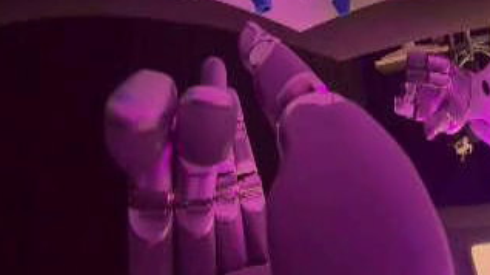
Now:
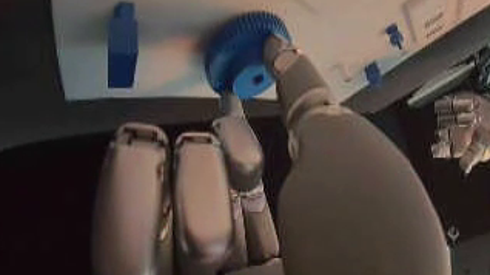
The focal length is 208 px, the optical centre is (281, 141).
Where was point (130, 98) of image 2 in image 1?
out of view
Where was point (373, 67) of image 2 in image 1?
out of view
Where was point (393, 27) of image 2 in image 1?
out of view
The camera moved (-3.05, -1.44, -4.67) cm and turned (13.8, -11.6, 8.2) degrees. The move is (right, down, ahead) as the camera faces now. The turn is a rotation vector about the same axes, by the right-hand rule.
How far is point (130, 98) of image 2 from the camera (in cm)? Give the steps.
In image 1: out of view, so can't triangulate
Depth by eye ≈ 13.5 cm
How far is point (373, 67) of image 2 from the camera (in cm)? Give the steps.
In image 1: out of view, so can't triangulate
Depth by eye ≈ 26.0 cm
